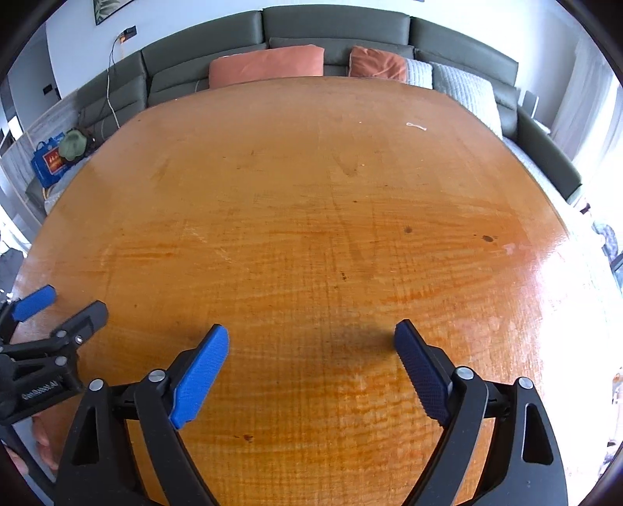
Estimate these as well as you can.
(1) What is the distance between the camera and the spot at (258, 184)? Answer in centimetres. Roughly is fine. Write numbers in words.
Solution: Eighteen centimetres
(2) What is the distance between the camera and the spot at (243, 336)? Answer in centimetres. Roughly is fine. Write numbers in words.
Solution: Eleven centimetres
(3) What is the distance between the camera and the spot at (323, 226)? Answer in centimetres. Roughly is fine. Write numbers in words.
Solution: Fifteen centimetres
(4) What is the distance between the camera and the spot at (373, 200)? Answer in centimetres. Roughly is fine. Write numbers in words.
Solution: Seventeen centimetres
